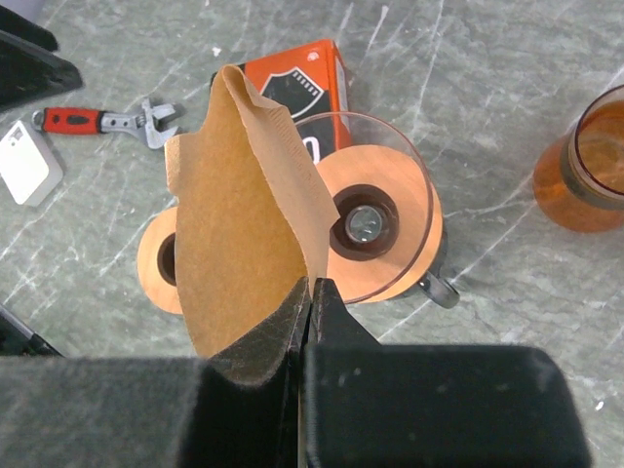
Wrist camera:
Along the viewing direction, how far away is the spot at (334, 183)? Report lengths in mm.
330 millimetres

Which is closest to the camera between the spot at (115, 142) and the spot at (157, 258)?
the spot at (157, 258)

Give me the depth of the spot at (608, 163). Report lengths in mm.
355 millimetres

